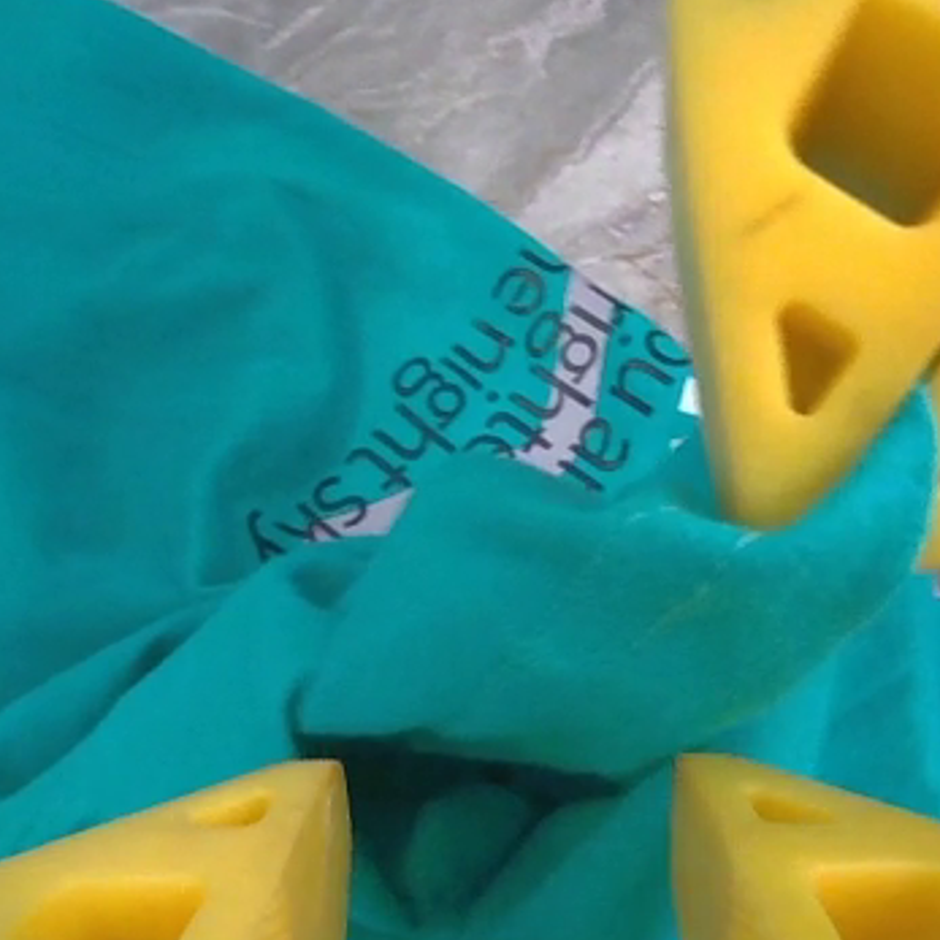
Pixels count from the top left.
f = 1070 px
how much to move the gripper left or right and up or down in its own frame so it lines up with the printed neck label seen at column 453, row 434 left: 1.3 centimeters, down: 4.9 centimeters
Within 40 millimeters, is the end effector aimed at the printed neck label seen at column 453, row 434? no
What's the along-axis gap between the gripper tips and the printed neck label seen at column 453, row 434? 17.4 centimeters
